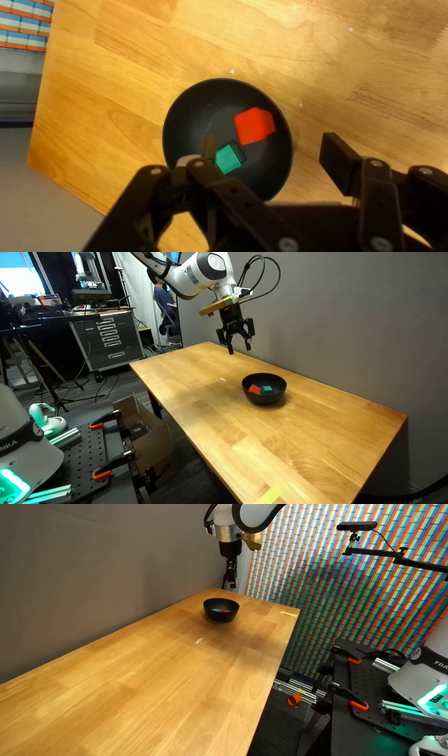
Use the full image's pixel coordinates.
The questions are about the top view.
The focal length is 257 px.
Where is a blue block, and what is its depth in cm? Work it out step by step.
Location: (229, 159)
Edges: (222, 147), (235, 169)
Span in pixels = √((235 − 222)² + (169 − 147)²) = 26 px
True span ≈ 3.5 cm
Distance from the camera = focal length × true span ÷ span in pixels = 257 × 3.5 ÷ 26 = 34.6 cm
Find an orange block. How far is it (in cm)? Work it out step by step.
Location: (250, 126)
Edges: (251, 108), (259, 140)
Span in pixels = √((259 − 251)² + (140 − 108)²) = 33 px
True span ≈ 4.4 cm
Distance from the camera = focal length × true span ÷ span in pixels = 257 × 4.4 ÷ 33 = 34.3 cm
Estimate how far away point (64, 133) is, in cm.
49.4
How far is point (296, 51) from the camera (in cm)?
33.2
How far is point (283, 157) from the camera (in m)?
0.327
